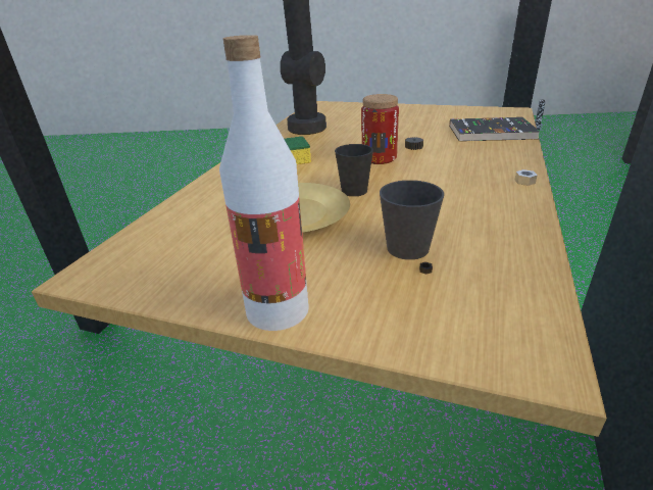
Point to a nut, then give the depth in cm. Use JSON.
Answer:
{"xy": [525, 178], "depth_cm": 78.9}

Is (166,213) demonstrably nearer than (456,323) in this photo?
No

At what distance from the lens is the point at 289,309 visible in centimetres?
48.3

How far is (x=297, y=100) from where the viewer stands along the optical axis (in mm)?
1102

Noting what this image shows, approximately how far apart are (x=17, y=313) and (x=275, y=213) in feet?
6.358

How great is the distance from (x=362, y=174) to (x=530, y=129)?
0.513 m

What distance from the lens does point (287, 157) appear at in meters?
0.411

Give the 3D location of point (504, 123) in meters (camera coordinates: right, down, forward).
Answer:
(0.443, -0.304, 1.069)

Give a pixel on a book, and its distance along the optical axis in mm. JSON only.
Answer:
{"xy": [493, 129], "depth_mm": 1032}

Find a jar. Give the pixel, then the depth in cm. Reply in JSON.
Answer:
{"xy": [381, 127], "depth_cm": 87.2}

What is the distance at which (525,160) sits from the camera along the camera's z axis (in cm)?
89.9

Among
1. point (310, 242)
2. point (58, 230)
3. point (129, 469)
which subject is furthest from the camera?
point (58, 230)

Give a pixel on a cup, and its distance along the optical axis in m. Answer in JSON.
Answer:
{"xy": [354, 167], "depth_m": 0.751}

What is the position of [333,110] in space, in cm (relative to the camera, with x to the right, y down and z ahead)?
(2.0, -41.2, 132.0)

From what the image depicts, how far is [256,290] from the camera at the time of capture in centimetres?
46.5

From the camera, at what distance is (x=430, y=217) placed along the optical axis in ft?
1.847

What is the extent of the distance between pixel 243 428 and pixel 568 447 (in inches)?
37.16

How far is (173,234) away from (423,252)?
0.397m

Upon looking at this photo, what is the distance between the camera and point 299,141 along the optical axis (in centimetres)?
95.1

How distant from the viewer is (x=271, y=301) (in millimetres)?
470

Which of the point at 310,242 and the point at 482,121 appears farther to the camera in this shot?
the point at 482,121
